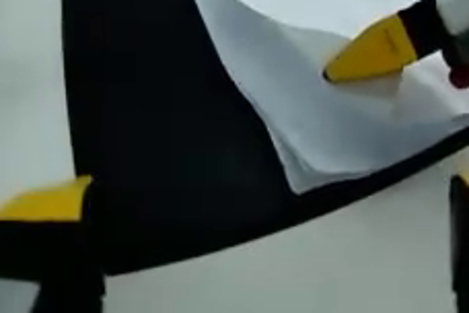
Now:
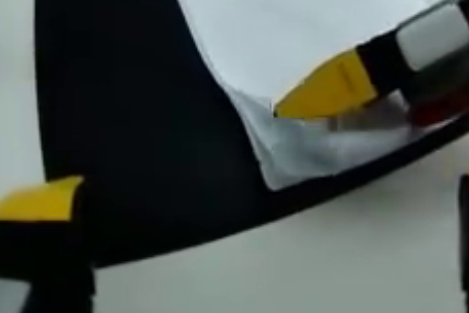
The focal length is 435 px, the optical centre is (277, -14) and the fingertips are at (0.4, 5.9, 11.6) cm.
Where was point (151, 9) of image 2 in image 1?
[173, 22]
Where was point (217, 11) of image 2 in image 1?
[239, 21]
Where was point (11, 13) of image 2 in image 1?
[38, 30]
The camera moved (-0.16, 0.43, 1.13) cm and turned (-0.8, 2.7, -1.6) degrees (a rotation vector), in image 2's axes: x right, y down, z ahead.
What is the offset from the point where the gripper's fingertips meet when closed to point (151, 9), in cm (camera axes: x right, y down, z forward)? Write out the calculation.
Same point in image 1: (173, 22)
Lens distortion: small
Without the rotation = (173, 22) rotated by (0.8, -2.7, 1.6) degrees = (150, 13)
Parallax in y = 13 - 9 = 4 px, too small to triangulate
Depth ~ 31.2 cm
Right of the camera ~ -9.3 cm
Down from the camera ~ 1.7 cm
From the fingertips = (right, down, depth) - fingertips = (-9.3, 1.7, 31.2) - (0.4, 5.9, 11.6) = (-9.7, -4.2, 19.6) cm
Between the fingers? no
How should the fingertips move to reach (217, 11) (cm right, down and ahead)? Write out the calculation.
Same point in image 1: (239, 21)
Lens distortion: small
Without the rotation = (239, 21) rotated by (0.8, -2.7, 1.6) degrees = (217, 14)
Parallax in y = 14 - 11 = 3 px, too small to triangulate
Depth ~ 31.8 cm
Right of the camera = (x - centre x) * depth / focal length = (217 - 277) * 31.8 / 435 = -4.4 cm
Down from the camera = (y - centre y) * depth / focal length = (11 - (-14)) * 31.8 / 435 = 1.8 cm
From the fingertips = (right, down, depth) - fingertips = (-4.4, 1.8, 31.8) - (0.4, 5.9, 11.6) = (-4.8, -4.1, 20.2) cm
Between the fingers? no
